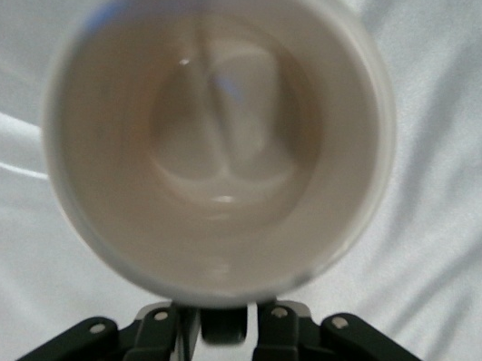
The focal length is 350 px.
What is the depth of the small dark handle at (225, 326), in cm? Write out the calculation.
Physical size ≈ 1.6 cm
Opposite edges: (201, 328), (247, 325)
Size in the image = √((247 − 201)² + (328 − 325)²) = 46 px
Distance from the camera = focal length × physical size ÷ size in the image = 350 × 1.6 ÷ 46 = 12.2 cm
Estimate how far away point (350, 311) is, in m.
0.194
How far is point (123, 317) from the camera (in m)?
0.189
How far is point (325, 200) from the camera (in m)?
0.167
